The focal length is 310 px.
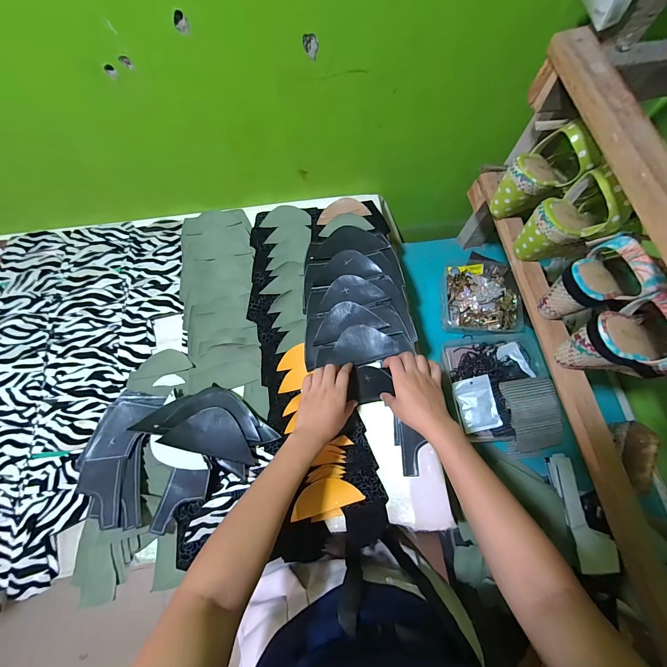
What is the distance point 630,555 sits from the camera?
365mm

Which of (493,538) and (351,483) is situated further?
(351,483)

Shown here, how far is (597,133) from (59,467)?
2.766 feet

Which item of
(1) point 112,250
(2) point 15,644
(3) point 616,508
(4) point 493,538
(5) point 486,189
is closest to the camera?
(4) point 493,538

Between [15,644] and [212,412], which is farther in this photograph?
[15,644]

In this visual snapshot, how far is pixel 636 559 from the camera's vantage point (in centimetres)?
36.0

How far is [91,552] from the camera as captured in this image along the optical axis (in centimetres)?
44.8

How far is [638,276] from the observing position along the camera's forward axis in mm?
338

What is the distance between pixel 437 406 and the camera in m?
0.42

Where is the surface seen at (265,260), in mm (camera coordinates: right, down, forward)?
(-131, -141, 600)

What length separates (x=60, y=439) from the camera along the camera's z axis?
1.634ft

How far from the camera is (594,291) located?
0.36 meters

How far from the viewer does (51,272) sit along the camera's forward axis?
59.6cm

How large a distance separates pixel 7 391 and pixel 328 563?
0.60 metres

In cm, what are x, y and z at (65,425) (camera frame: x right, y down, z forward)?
(-43.5, 14.9, 50.5)

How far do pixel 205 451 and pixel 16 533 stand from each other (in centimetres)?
29.4

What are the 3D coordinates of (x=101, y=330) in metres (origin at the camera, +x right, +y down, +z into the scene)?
(-0.415, -0.005, 0.556)

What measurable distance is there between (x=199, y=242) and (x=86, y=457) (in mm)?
406

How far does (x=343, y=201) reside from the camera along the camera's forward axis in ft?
2.10

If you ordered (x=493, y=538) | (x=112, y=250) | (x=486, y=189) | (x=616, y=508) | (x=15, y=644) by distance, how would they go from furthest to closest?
(x=15, y=644) > (x=112, y=250) > (x=486, y=189) > (x=616, y=508) > (x=493, y=538)

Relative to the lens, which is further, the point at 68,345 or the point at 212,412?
the point at 68,345

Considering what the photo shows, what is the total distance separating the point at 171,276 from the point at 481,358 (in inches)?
24.54

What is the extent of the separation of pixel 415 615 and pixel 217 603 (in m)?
0.23
